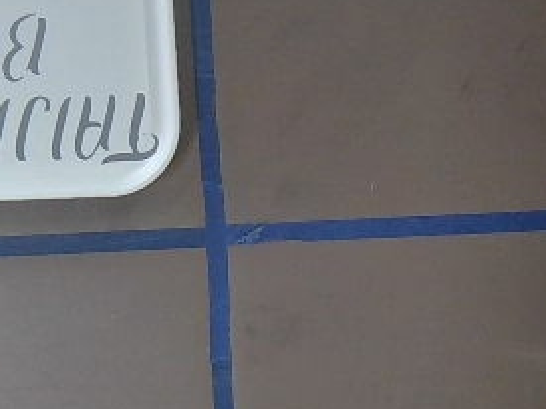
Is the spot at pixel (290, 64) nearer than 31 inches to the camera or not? yes
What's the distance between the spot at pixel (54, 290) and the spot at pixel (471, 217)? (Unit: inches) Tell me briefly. Around 8.2 inches, point to point.
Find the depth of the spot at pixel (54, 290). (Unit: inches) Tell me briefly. The camera is 18.0 inches from the spot at pixel (54, 290).
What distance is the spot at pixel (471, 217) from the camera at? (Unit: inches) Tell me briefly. I'd estimate 17.8 inches.
